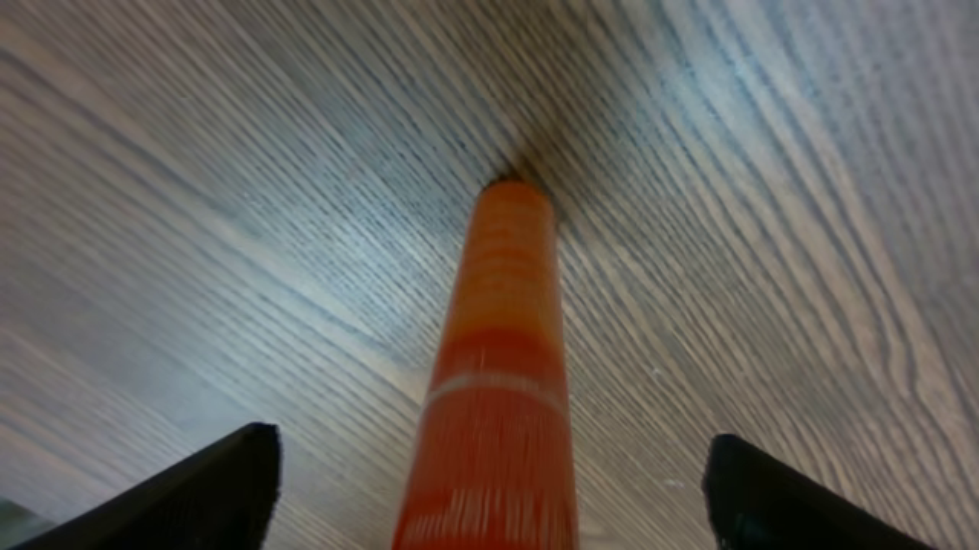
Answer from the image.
distance, fingertips to the orange tube: 0.03 m.
